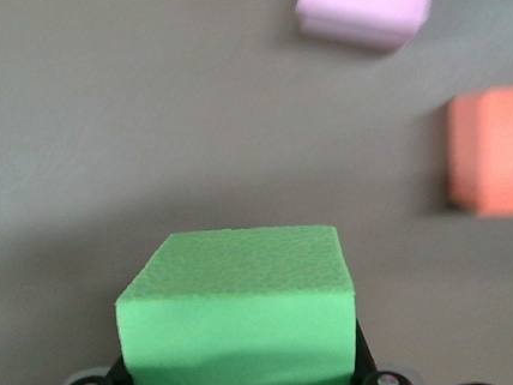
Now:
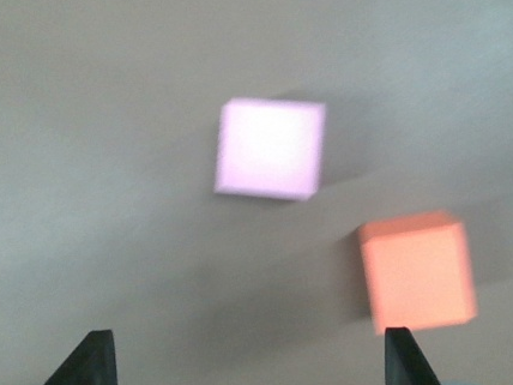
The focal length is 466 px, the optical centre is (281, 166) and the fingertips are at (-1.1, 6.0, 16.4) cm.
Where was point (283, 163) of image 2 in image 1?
out of view
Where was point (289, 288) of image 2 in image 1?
[355, 169]
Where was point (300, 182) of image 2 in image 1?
[408, 6]
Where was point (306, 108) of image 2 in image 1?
out of view
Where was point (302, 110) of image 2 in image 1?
out of view
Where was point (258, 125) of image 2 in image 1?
out of view
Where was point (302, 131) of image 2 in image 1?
out of view
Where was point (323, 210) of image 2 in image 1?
[411, 76]
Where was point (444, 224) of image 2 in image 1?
out of view
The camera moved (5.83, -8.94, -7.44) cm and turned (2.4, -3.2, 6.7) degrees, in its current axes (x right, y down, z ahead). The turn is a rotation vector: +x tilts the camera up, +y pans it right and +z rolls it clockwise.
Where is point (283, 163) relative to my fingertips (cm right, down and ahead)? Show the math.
Same point in image 1: out of view, so can't triangulate
Depth ≈ 30.2 cm
Right of the camera = (x - centre x) · depth / focal length = (283 - 281) · 30.2 / 466 = 0.1 cm
Down from the camera = (y - centre y) · depth / focal length = (163 - 166) · 30.2 / 466 = -0.2 cm
From the fingertips = (right, down, depth) - fingertips = (0.1, -0.2, 30.2) - (-1.1, 6.0, 16.4) = (1.2, -6.2, 13.8) cm
Between the fingers? no
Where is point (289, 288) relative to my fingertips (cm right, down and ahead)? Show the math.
Same point in image 1: (355, 169)
Lens distortion: small
With the camera's turn undone = (355, 169) rotated by (-2.4, 3.2, -6.7) degrees = (383, 178)
Disparity in y = 178 - 288 = -110 px
Pixels from centre = 178 - 166 = 12 px
Depth = (focal length · move down - pixels from centre · move ahead) / disparity = (466 · (-8.94) - 12 · (-7.44)) / (-110) = (-4166.04 - (-89.28)) / (-110) = -4076.76 / (-110) = 37.1 cm
Right of the camera = (x - centre x) · depth / focal length = (289 - 281) · 37.1 / 466 = 0.6 cm
Down from the camera = (y - centre y) · depth / focal length = (288 - 166) · 37.1 / 466 = 9.7 cm
From the fingertips = (right, down, depth) - fingertips = (0.6, 9.7, 37.1) - (-1.1, 6.0, 16.4) = (1.7, 3.7, 20.7) cm
Between the fingers? no
